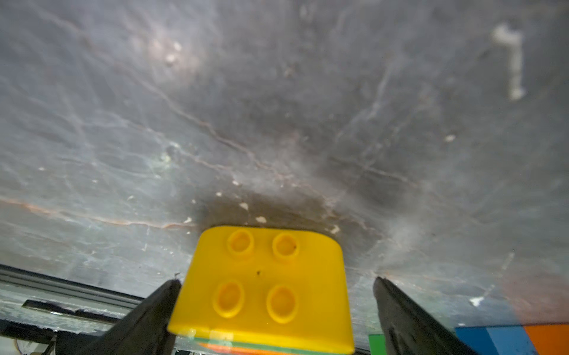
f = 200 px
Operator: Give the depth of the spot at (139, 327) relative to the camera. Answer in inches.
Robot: 2.6in
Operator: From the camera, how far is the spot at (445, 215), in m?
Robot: 0.063m
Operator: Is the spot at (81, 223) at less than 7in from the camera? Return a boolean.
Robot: true
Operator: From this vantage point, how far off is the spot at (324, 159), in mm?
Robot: 52mm
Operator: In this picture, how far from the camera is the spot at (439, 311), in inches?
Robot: 5.2in
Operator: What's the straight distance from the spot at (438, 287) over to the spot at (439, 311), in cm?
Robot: 4.7cm
